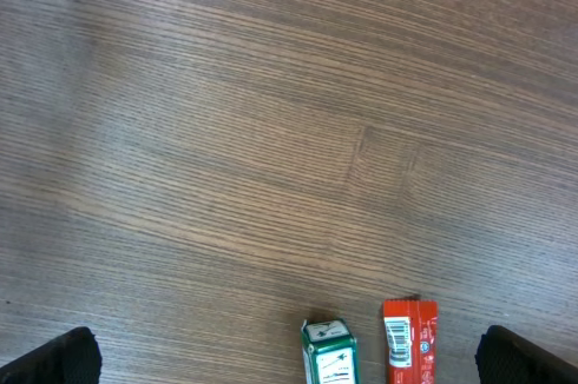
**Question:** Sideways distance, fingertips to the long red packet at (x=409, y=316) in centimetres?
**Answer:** 7.7 cm to the right.

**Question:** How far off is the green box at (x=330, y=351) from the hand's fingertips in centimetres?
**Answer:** That's about 13.7 cm.

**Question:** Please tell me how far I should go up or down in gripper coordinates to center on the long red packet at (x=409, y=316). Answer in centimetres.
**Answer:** You'd move 9.6 cm down.

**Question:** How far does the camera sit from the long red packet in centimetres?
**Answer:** Looks like 24.7 cm.

